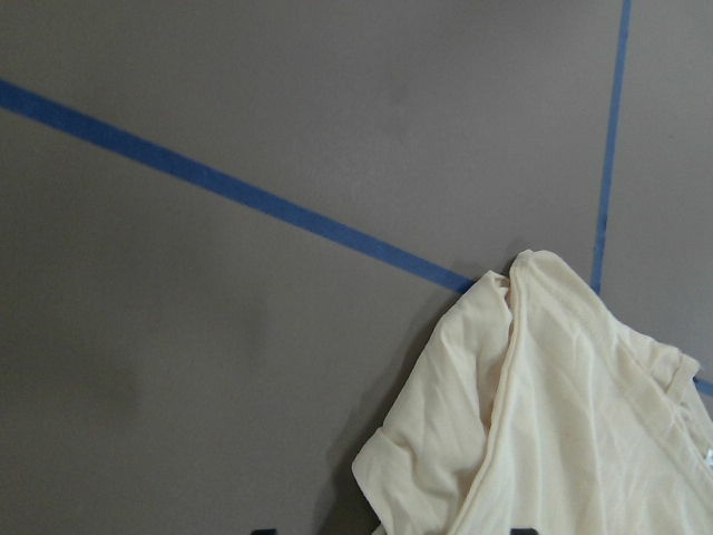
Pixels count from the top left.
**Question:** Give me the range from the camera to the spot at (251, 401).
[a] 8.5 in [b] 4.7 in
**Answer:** [a] 8.5 in

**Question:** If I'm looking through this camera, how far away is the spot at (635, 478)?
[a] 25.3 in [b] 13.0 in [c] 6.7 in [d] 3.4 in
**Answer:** [b] 13.0 in

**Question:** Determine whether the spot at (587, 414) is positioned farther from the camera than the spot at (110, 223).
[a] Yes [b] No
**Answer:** [a] Yes

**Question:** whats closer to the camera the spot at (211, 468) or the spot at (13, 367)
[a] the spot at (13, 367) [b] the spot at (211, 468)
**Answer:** [a] the spot at (13, 367)

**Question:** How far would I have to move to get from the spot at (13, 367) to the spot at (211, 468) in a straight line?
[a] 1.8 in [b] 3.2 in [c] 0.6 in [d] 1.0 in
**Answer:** [b] 3.2 in

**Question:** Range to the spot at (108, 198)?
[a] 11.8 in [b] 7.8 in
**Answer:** [b] 7.8 in

